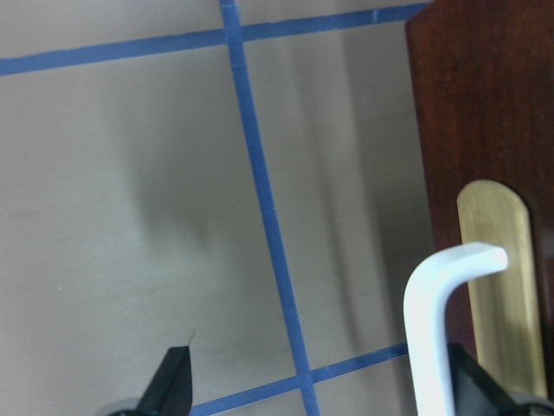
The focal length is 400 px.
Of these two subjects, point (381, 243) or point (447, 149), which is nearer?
point (447, 149)

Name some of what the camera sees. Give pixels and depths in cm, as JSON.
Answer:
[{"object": "handle", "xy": [432, 329], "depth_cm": 13.7}]

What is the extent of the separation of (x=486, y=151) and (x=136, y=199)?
0.647ft

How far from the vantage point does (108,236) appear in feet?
0.82

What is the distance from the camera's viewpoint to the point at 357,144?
0.920 ft

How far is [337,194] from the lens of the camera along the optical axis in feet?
0.92

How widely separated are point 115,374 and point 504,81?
26.6 cm

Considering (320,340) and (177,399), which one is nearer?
(177,399)

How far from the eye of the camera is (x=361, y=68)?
0.28 meters

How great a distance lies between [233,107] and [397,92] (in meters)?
0.12

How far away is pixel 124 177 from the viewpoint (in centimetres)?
25.0

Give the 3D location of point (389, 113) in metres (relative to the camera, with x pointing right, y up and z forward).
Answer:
(0.078, 0.068, 0.284)

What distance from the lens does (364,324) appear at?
29.3 centimetres

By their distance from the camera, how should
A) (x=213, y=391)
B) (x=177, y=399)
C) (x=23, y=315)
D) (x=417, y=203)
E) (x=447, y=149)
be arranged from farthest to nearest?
(x=417, y=203), (x=213, y=391), (x=23, y=315), (x=447, y=149), (x=177, y=399)

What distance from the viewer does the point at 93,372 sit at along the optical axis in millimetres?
256

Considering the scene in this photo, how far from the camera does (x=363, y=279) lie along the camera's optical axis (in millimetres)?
289

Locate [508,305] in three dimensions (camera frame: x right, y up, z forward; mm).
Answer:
(82, -34, 144)

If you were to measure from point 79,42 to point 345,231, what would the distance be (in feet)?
0.68
